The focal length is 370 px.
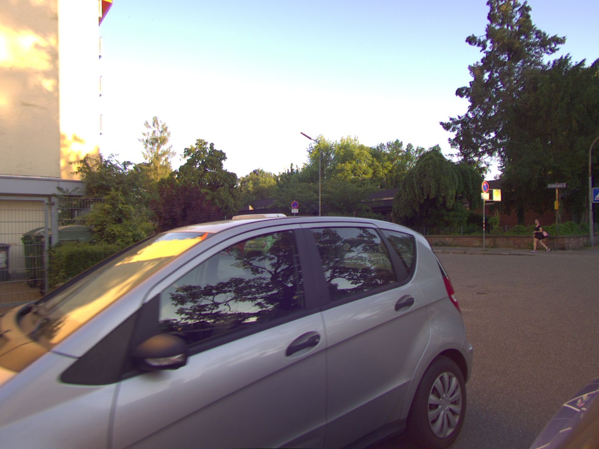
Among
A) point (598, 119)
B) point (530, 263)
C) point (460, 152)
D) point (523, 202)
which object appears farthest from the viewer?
point (460, 152)

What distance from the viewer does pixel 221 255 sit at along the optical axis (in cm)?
300

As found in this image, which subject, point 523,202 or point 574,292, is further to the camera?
point 523,202

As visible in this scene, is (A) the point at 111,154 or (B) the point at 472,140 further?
(B) the point at 472,140

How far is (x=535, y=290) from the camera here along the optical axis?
341 inches

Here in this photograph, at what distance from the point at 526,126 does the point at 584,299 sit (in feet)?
78.0

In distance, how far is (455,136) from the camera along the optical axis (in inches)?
1256

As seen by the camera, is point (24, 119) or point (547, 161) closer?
point (24, 119)

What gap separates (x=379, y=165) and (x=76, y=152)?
162 feet

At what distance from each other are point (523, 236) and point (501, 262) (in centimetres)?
788

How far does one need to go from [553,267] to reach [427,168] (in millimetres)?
12295

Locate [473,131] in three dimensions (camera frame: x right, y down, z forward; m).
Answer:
(13.73, -7.17, 30.42)

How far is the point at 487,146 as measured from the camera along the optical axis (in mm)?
30100

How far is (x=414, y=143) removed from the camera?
71310 millimetres

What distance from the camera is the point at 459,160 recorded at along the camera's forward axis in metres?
31.2

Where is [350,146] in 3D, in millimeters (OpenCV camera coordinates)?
(10461, -15702, 77844)

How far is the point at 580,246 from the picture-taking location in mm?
20407

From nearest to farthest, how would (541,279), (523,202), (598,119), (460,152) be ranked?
(541,279), (598,119), (523,202), (460,152)

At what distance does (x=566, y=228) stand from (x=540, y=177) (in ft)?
18.0

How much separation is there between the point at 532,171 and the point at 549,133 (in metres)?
4.12

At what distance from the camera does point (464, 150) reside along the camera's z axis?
31.4 m

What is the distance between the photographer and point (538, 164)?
24.3 metres

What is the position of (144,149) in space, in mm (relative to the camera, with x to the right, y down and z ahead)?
(-28882, -13408, 67207)
